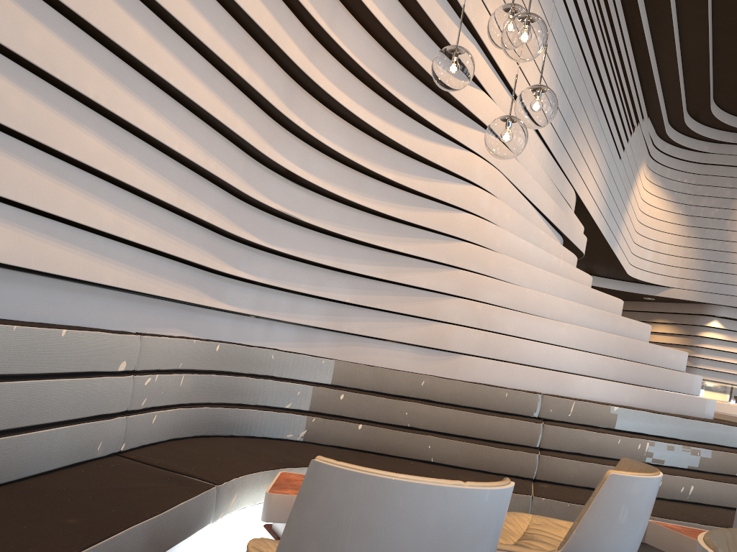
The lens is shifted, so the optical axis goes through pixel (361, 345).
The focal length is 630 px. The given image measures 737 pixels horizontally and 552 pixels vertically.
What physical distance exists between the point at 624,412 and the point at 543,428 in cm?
74

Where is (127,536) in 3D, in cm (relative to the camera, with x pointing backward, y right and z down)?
(-191, -70, 58)

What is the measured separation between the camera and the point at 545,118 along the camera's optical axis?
249 cm

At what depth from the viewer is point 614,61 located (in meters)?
7.22

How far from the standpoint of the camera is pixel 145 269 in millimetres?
2598

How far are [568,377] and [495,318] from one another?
2.35 ft

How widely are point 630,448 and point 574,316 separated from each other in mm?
1073

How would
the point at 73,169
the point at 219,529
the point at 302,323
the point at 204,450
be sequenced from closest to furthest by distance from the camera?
the point at 73,169 → the point at 219,529 → the point at 204,450 → the point at 302,323

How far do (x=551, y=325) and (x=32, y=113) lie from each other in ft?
11.9

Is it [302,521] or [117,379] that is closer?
[302,521]

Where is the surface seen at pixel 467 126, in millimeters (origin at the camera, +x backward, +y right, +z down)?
(-3892, 652, -1341)

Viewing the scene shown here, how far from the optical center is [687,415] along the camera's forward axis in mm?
5050

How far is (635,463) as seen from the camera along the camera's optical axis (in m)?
2.56

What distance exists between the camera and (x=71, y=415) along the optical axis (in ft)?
7.74

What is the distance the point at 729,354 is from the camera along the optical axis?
1116 cm

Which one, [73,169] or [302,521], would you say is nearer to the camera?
[302,521]

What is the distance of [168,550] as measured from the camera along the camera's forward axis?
7.94 ft

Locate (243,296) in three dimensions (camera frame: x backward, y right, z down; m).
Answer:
(-3.48, -0.64, -0.26)

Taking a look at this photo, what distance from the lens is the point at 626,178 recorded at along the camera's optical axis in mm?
8764

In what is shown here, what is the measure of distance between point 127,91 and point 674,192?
425 inches

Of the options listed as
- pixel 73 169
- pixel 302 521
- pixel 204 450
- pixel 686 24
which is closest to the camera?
pixel 302 521

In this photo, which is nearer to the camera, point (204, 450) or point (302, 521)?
point (302, 521)

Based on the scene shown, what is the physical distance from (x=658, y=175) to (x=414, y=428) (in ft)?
28.7
